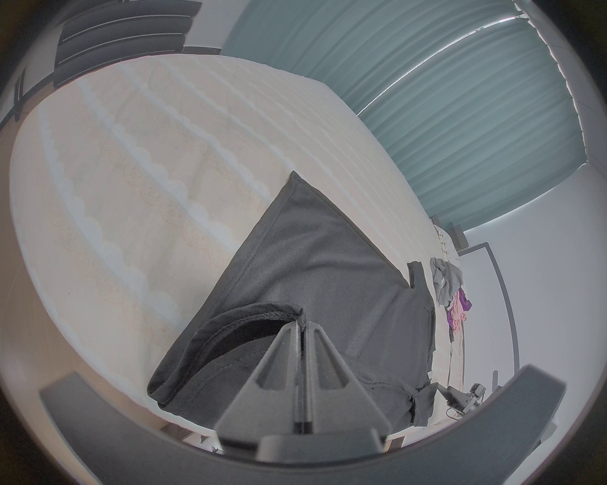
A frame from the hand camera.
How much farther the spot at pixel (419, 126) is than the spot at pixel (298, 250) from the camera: 84.1 cm.
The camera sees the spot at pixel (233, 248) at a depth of 14.5 cm.
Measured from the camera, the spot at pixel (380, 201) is 43.8 cm away.
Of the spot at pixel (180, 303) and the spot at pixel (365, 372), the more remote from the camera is the spot at pixel (365, 372).
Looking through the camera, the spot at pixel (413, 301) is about 35.0 cm away.
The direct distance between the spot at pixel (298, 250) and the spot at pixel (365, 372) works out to 19.2 cm.
